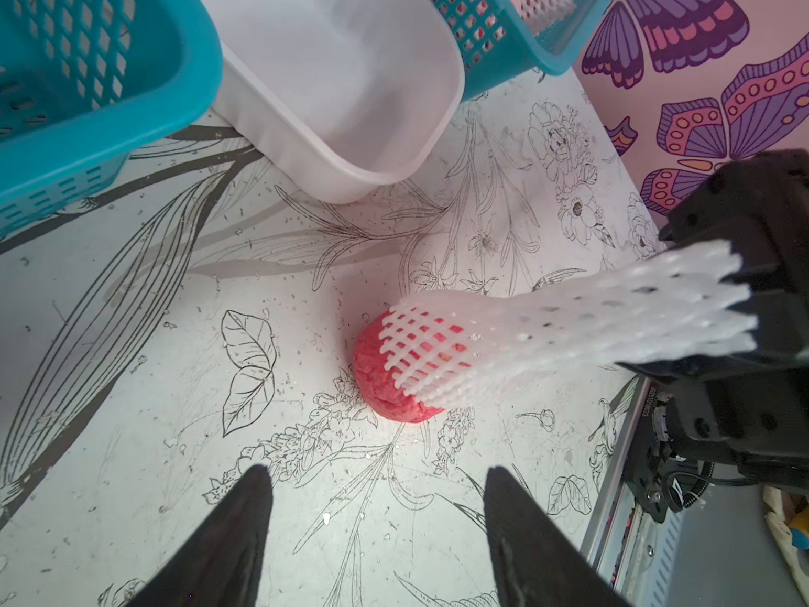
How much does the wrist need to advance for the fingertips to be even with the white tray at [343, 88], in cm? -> Approximately 26.1 centimetres.
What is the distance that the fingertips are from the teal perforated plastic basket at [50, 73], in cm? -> Approximately 24.4 centimetres.
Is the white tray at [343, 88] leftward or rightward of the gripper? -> Left.
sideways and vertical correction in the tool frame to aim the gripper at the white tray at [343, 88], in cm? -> Left by 3.0 centimetres and up by 9.3 centimetres.
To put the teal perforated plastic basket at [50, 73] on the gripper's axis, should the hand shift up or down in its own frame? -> Up.
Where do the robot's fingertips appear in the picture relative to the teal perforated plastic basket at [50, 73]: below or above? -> Below.
